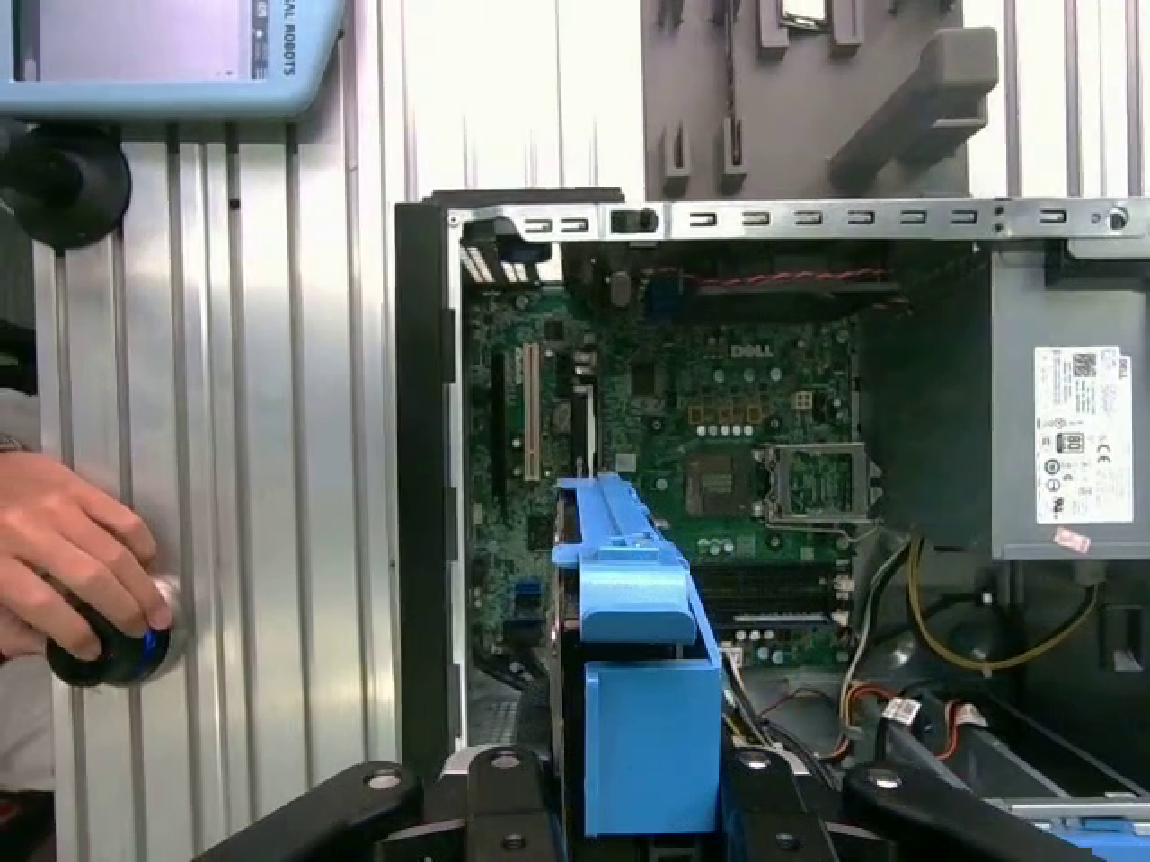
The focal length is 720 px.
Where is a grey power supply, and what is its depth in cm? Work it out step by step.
Position in the image: (1061, 415)
Edges: (1006, 245), (1006, 559)
Size in the image = 559 - 245 = 314 px
True size ≈ 13.8 cm
Distance = focal length · true size / size in the image = 720 · 13.8 / 314 = 31.6 cm
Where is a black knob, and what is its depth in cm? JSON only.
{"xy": [112, 654], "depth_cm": 42.8}
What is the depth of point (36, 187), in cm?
45.4
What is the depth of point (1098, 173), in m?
0.47
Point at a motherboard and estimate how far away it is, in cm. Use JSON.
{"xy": [719, 431], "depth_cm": 44.7}
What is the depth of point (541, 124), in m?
0.47
